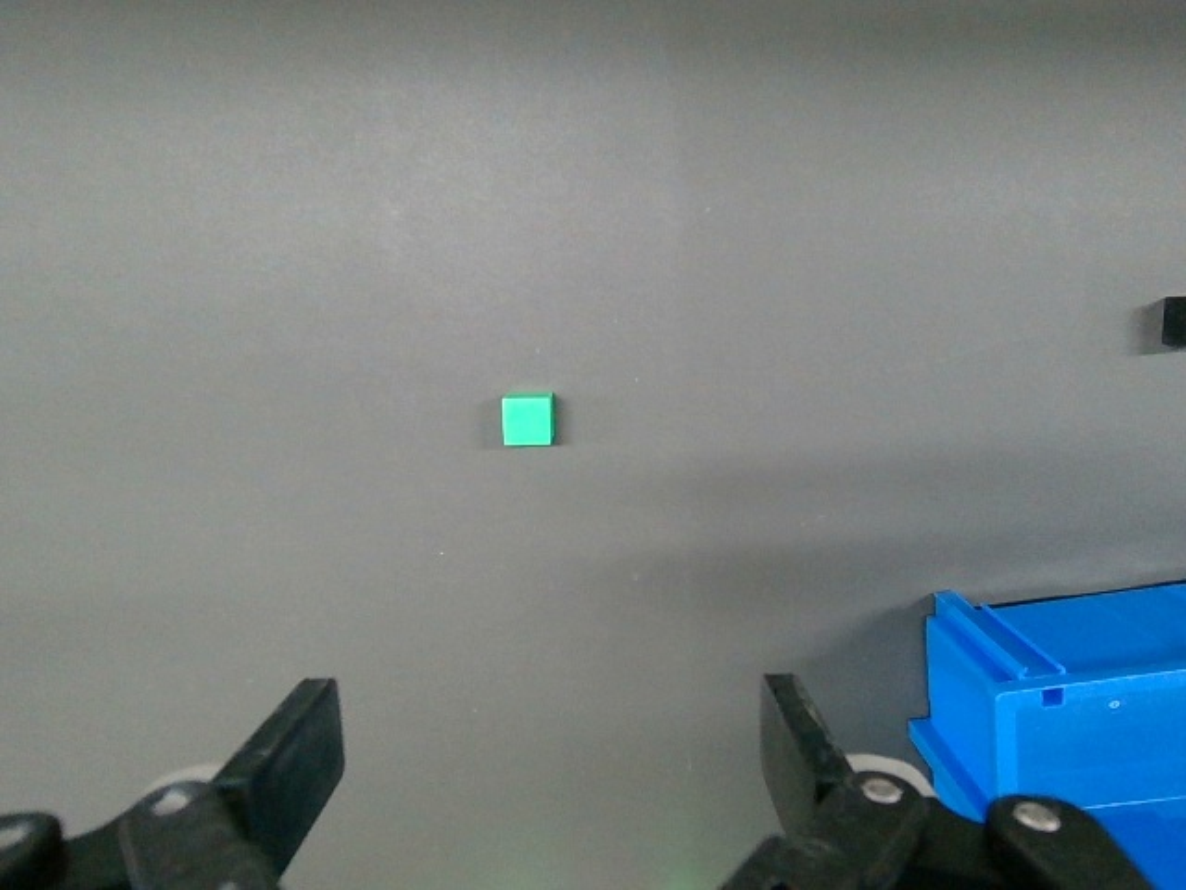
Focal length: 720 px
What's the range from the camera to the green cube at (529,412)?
53.7 centimetres from the camera.
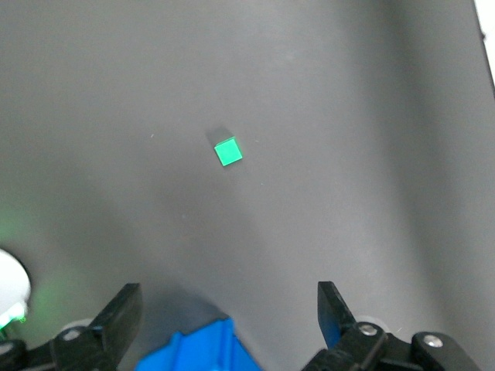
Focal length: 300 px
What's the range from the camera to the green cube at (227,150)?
50.8 centimetres from the camera.
